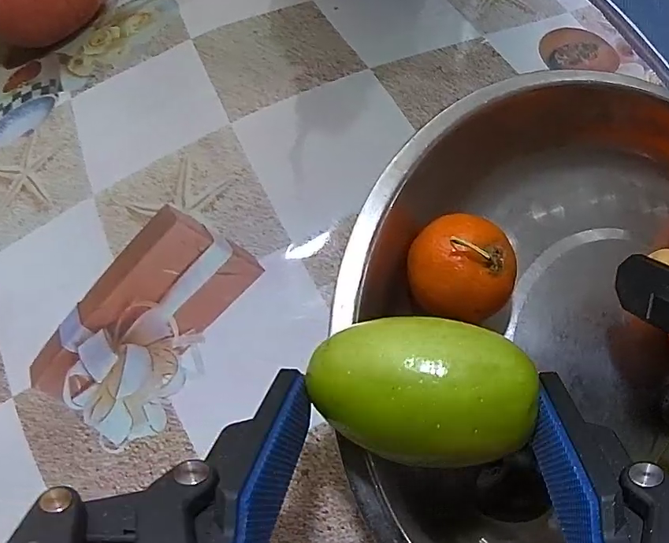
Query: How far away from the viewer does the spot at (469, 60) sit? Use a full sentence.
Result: The spot at (469, 60) has a depth from the camera of 21.0 centimeters.
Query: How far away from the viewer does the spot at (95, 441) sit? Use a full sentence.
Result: The spot at (95, 441) has a depth from the camera of 15.6 centimeters.
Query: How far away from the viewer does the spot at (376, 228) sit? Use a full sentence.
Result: The spot at (376, 228) has a depth from the camera of 14.7 centimeters.
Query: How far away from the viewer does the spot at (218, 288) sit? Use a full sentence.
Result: The spot at (218, 288) has a depth from the camera of 17.5 centimeters.
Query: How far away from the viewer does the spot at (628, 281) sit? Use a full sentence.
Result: The spot at (628, 281) has a depth from the camera of 13.0 centimeters.
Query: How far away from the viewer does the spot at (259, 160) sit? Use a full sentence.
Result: The spot at (259, 160) has a depth from the camera of 19.1 centimeters.
